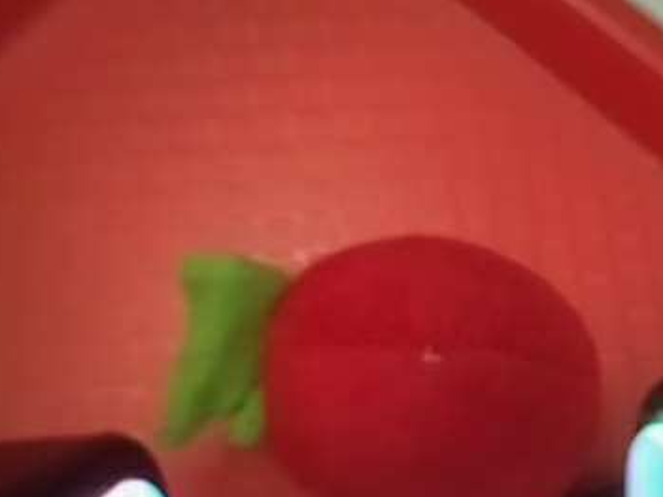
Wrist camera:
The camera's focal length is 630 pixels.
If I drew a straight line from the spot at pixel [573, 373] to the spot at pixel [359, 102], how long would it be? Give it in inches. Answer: ~3.2 in
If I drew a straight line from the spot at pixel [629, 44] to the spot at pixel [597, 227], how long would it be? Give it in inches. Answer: ~1.6 in
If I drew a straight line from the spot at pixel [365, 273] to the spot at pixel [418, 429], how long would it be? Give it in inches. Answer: ~1.0 in
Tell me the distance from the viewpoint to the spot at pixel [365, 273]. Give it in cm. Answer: ~9.4 cm
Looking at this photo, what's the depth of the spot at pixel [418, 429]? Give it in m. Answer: ~0.084 m
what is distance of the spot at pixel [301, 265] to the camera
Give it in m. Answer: ~0.134 m
